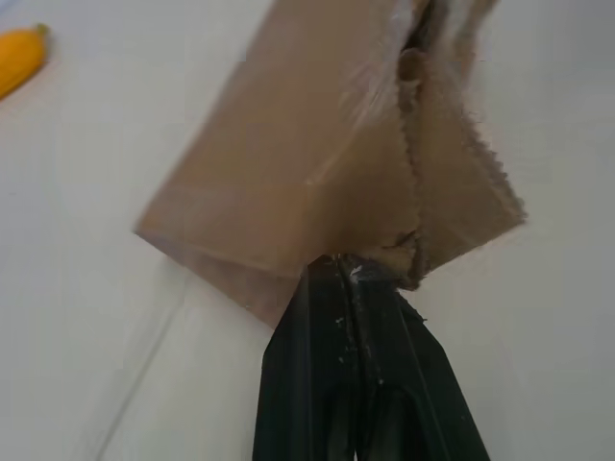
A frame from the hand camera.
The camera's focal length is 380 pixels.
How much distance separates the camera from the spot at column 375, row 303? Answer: Approximately 0.070 m.
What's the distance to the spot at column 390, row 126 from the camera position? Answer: Estimated at 0.078 m.
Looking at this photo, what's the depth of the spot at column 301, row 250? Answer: About 0.093 m from the camera.
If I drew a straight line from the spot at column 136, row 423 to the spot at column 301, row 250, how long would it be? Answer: Around 0.127 m.
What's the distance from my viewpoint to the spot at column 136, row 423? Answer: It's about 0.163 m away.
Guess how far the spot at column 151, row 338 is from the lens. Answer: It's roughly 0.182 m from the lens.
